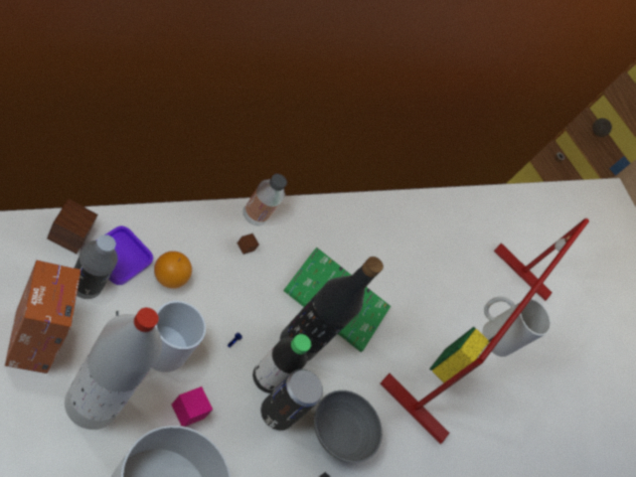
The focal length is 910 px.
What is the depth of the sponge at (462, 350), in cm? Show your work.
Actual span ≈ 11.5 cm
Edge pixels: (434, 374), (483, 335)
Span in pixels = √((483 - 434)² + (374 - 335)²) = 63 px
Depth = focal length · actual span / span in pixels = 910 · 11.5 / 63 = 166.1 cm
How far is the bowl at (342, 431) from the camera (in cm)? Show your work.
Actual span ≈ 11.9 cm
Edge pixels: (325, 449), (370, 404)
Span in pixels = √((370 - 325)² + (449 - 404)²) = 64 px
Depth = focal length · actual span / span in pixels = 910 · 11.9 / 64 = 169.2 cm
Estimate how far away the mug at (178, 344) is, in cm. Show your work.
Actual span ≈ 11.4 cm
Edge pixels: (177, 369), (182, 301)
Span in pixels = √((182 - 177)² + (369 - 301)²) = 68 px
Depth = focal length · actual span / span in pixels = 910 · 11.4 / 68 = 152.6 cm
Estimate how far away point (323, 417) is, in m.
1.613
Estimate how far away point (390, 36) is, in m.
1.890
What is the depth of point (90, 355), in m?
1.300
